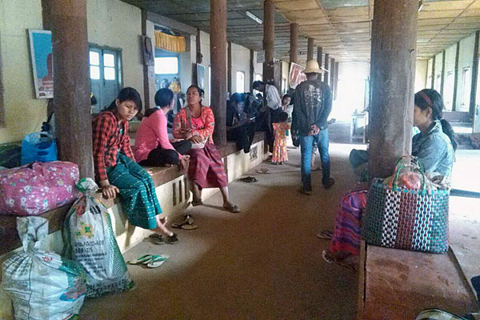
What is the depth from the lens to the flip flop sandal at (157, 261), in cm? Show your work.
Edge pixels: (146, 266), (168, 256)
True span across the view ≈ 18.4 cm
Apparent span = √((168 − 146)² + (266 − 256)²) = 24 px
Focal length ≈ 390 px
Depth = focal length × true span / apparent span = 390 × 18.4 / 24 = 299.0 cm
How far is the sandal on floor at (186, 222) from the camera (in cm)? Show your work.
Edge pixels: (172, 226), (197, 226)
True span across the view ≈ 24.1 cm
Apparent span = 197 − 172 = 25 px
Depth = focal length × true span / apparent span = 390 × 24.1 / 25 = 376.0 cm
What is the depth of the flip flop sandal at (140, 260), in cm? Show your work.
Edge pixels: (128, 264), (152, 254)
True span across the view ≈ 19.8 cm
Apparent span = √((152 − 128)² + (264 − 254)²) = 26 px
Depth = focal length × true span / apparent span = 390 × 19.8 / 26 = 297.0 cm
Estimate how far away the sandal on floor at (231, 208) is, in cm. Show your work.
Edge pixels: (223, 207), (240, 209)
True span across the view ≈ 18.0 cm
Apparent span = √((240 − 223)² + (209 − 207)²) = 17 px
Depth = focal length × true span / apparent span = 390 × 18.0 / 17 = 412.9 cm
